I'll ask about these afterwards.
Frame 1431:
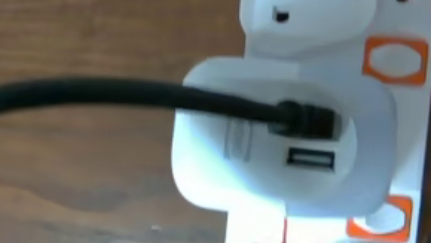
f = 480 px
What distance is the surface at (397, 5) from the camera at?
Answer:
~17.5cm
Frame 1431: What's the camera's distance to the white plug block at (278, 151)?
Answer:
~15.0cm
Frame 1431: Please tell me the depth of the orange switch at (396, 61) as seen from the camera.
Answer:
~17.6cm
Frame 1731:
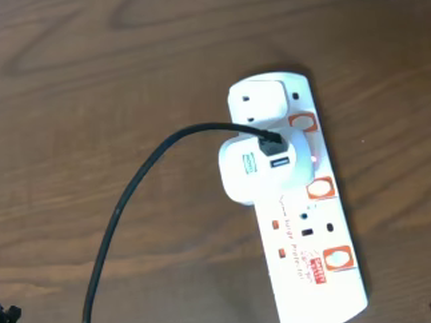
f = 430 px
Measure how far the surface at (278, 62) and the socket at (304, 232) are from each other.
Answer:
~15.8cm
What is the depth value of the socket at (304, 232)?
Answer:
~32.9cm
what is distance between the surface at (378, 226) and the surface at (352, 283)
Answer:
~5.5cm
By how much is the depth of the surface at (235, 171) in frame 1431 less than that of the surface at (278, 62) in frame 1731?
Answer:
24.0cm
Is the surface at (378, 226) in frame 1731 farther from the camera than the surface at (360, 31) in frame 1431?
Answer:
yes
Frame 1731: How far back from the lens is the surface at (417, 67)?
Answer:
~36.2cm
